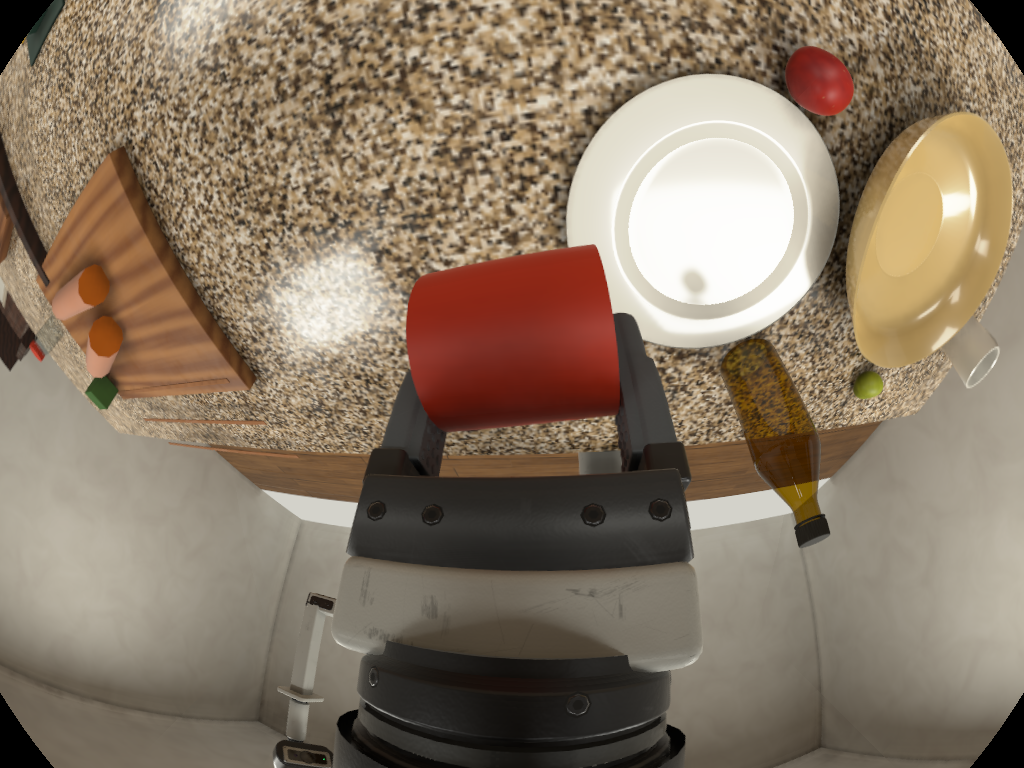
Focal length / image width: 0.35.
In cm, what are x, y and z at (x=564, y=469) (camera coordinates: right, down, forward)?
(36.5, 59.5, 244.2)

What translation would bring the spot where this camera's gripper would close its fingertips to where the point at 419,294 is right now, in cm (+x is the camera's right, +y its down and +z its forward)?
(-3.2, -0.7, -3.5)

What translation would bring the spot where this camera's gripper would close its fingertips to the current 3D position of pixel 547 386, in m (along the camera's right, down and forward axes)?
(0.002, 0.018, -0.041)

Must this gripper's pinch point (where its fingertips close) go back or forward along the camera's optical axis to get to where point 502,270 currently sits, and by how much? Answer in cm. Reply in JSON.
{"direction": "back", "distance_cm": 3.7}

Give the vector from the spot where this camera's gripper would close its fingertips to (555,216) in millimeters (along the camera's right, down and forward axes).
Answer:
(28, -115, 134)

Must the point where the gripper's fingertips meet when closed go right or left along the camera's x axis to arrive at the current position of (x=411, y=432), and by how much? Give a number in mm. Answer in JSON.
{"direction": "left", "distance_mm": 34}

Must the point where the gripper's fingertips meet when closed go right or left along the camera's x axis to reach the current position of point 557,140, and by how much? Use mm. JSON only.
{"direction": "right", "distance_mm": 26}

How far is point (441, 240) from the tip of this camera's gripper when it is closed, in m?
0.197

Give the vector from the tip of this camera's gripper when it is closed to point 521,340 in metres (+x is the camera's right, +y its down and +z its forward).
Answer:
(-0.004, 0.007, -0.044)

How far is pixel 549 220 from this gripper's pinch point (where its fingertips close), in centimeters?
17.9

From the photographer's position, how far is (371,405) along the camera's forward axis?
18.23 inches

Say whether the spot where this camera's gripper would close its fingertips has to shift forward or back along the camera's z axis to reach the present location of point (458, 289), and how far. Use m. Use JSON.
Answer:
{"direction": "back", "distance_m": 0.038}

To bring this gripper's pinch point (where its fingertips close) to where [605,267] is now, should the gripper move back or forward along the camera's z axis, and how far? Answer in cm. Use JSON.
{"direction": "forward", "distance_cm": 15.2}

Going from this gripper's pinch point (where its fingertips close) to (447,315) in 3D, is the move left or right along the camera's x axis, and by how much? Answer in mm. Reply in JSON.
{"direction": "left", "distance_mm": 23}

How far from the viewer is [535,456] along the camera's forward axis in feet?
7.635

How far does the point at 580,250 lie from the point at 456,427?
61mm

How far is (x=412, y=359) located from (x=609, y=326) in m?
0.050

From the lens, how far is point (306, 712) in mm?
330

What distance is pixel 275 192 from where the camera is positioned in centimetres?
24.1

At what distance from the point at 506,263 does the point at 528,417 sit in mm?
42
